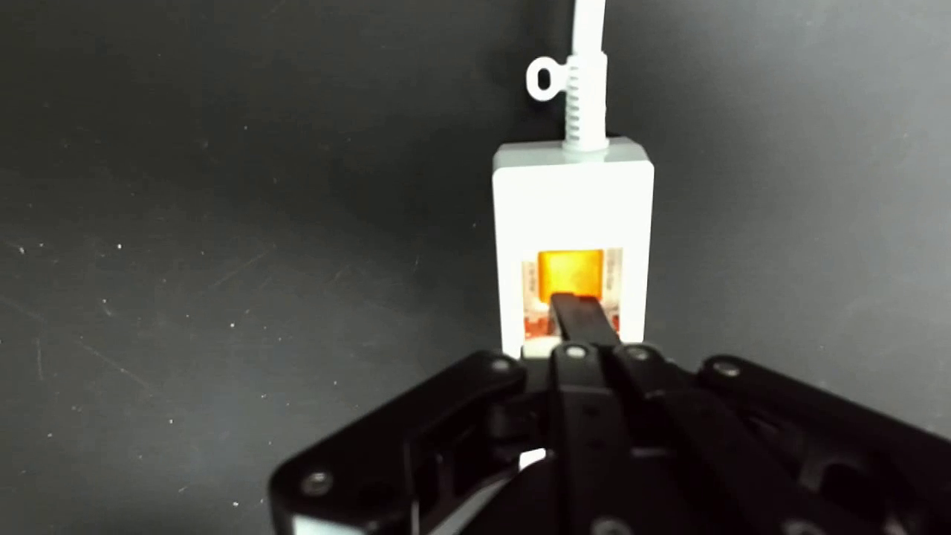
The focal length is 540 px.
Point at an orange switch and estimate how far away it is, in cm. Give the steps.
Position in the image: (569, 268)
Opposite edges: (539, 277), (602, 275)
Size in pixels = sqrt((602 - 539)**2 + (277 - 275)**2) = 63 px
Real size ~ 2.1 cm
Distance = focal length * real size / size in pixels = 540 * 2.1 / 63 = 18.0 cm
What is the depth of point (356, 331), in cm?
24.5
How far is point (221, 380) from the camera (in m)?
0.262
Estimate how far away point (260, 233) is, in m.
0.227
